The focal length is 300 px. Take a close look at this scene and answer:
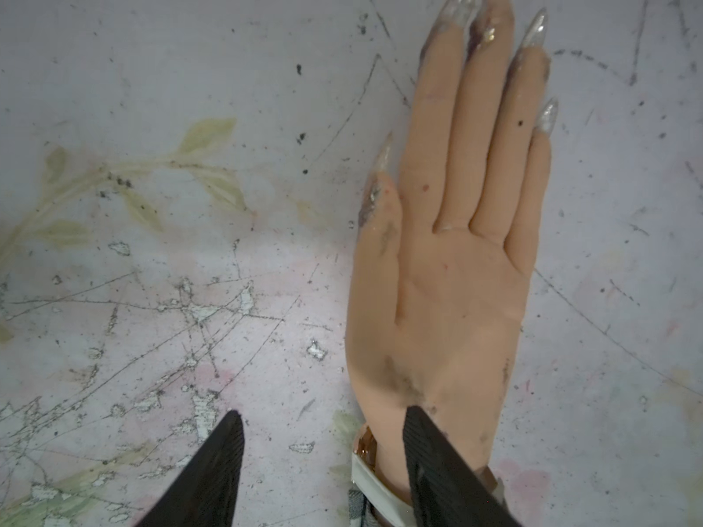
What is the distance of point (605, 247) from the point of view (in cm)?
15.4

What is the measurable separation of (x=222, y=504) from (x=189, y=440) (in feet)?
0.400

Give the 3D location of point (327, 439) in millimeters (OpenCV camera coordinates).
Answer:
(-15, 98, 178)

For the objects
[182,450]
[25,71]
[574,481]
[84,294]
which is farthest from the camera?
[574,481]

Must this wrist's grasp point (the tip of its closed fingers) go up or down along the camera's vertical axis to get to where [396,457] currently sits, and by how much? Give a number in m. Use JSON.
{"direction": "down", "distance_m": 0.024}

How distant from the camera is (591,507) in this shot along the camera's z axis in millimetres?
202

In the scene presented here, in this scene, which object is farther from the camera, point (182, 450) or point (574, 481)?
point (574, 481)

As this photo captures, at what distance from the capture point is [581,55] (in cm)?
12.9

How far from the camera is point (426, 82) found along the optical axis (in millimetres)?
106

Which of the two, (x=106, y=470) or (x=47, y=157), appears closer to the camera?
(x=47, y=157)

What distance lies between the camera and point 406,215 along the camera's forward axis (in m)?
0.113

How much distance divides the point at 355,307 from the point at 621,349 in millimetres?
156

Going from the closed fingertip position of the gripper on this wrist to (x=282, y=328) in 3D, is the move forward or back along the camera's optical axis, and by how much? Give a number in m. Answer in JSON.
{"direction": "forward", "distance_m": 0.060}

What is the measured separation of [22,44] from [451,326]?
0.211 m

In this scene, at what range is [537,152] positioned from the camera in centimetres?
12.8

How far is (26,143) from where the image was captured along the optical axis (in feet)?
0.398

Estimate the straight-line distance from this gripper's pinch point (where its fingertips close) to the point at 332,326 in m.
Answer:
0.064

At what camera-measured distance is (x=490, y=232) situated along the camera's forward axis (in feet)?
0.416

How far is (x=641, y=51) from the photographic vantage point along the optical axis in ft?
0.429

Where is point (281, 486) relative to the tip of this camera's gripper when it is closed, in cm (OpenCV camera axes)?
(-3.6, 8.3, 9.1)

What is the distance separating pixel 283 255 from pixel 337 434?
0.351 ft

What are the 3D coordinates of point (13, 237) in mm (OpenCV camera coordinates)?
(-173, -12, 132)

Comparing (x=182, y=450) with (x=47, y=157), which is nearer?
(x=47, y=157)

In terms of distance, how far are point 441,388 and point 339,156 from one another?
99mm

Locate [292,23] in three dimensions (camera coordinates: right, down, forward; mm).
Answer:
(-25, -92, 117)

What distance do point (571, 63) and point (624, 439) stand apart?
19.0 centimetres

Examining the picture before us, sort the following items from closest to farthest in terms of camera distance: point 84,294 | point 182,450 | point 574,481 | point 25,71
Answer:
point 25,71 < point 84,294 < point 182,450 < point 574,481
